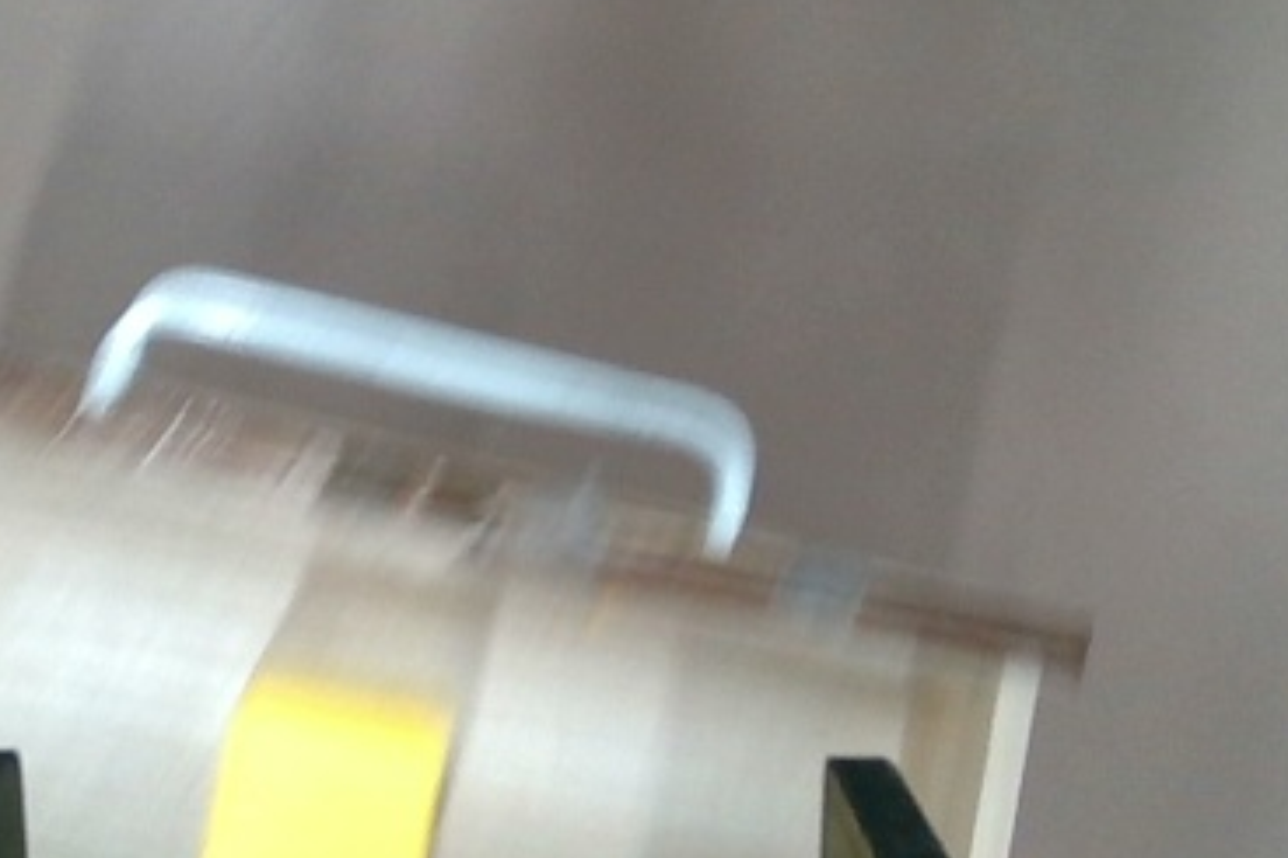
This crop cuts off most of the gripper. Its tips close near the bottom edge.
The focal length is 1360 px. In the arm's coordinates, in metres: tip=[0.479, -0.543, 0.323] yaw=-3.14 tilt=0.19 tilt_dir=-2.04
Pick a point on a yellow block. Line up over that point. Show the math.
Yellow block: pixel (330, 775)
Where the gripper would land: (408, 615)
Gap right in the image ≈ -0.019 m
Gap up in the image ≈ -0.035 m
Image right, in the arm's axes = (cos(yaw), sin(yaw)) = (cos(-3.14), sin(-3.14)) = (-1.000, -0.002)
Image up, in the arm's axes = (-sin(yaw), cos(yaw)) = (0.002, -1.000)
Move = gap right × image right + gap up × image up = -0.019 × (-1.000, -0.002) + (-0.035) × (0.002, -1.000) = (0.019, 0.035) m
Goal = tip + move = (0.479, -0.543) + (0.019, 0.035) = (0.498, -0.508) m
Distance to move = √(0.019² + 0.035²) = 0.040 m
Lined up already (within 0.02 m)? 0.040 ≥ 0.02, so no
